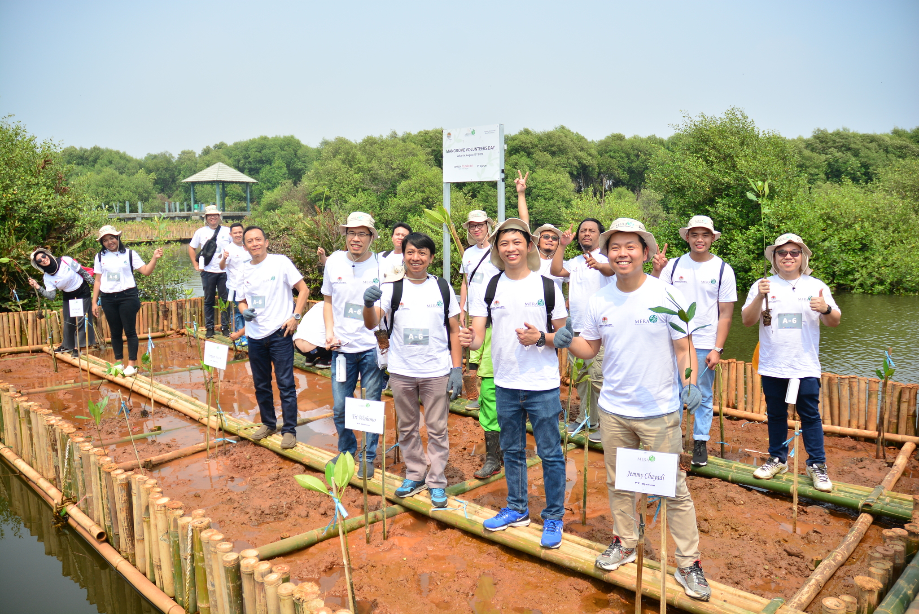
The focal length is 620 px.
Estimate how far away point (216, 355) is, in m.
5.820
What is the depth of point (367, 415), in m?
4.059
